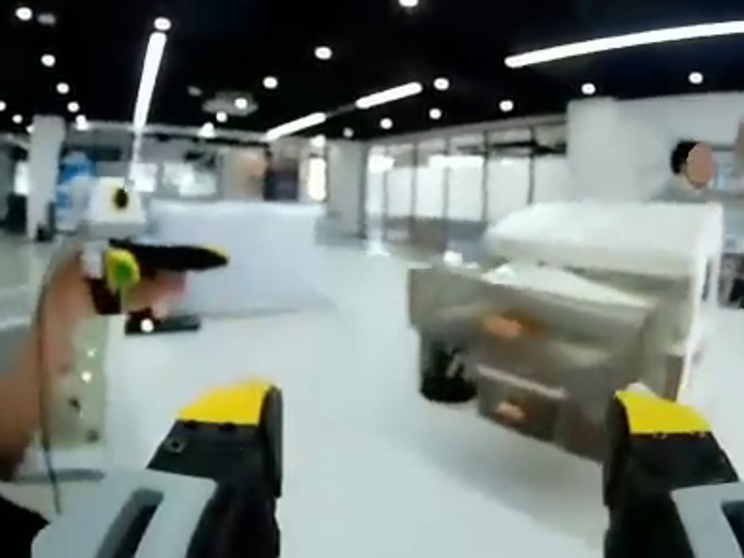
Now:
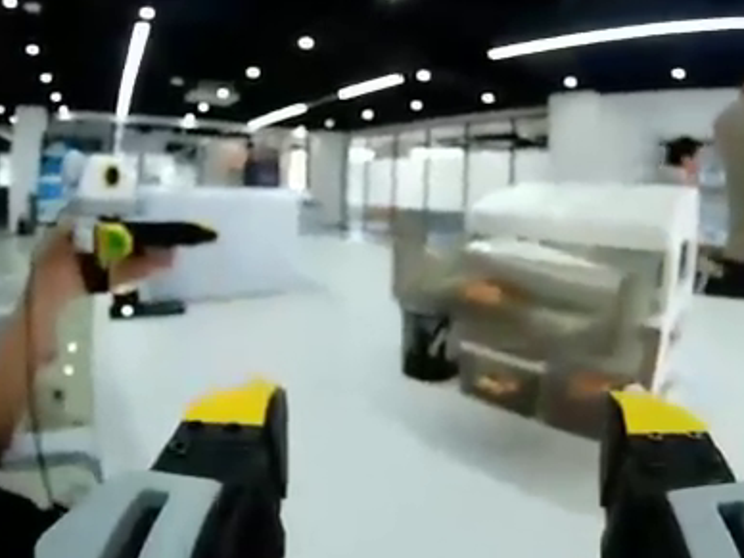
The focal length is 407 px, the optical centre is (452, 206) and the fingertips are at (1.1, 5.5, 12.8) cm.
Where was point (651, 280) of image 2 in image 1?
[673, 306]
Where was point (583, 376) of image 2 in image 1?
[601, 397]
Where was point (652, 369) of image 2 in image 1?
[673, 395]
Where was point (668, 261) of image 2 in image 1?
[692, 284]
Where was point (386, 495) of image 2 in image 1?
[398, 524]
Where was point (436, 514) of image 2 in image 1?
[448, 544]
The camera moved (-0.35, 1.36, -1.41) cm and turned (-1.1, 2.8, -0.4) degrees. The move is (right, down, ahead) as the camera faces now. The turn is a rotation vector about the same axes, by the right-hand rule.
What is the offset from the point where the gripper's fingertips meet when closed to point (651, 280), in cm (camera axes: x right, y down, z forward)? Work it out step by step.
In image 1: (673, 306)
Lens distortion: too large to triangulate
Depth ≈ 30.9 cm
Right of the camera ≈ 16.7 cm
Down from the camera ≈ 6.3 cm
From the fingertips = (right, down, depth) - fingertips = (16.7, 6.3, 30.9) - (1.1, 5.5, 12.8) = (15.6, 0.8, 18.1) cm
Would the fingertips close on that exact spot? no
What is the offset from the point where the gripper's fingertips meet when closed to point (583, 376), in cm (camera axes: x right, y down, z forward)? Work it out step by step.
In image 1: (601, 397)
Lens distortion: too large to triangulate
Depth ≈ 34.5 cm
Right of the camera ≈ 12.4 cm
Down from the camera ≈ 16.1 cm
From the fingertips = (right, down, depth) - fingertips = (12.4, 16.1, 34.5) - (1.1, 5.5, 12.8) = (11.3, 10.6, 21.7) cm
Would the fingertips close on that exact spot? no
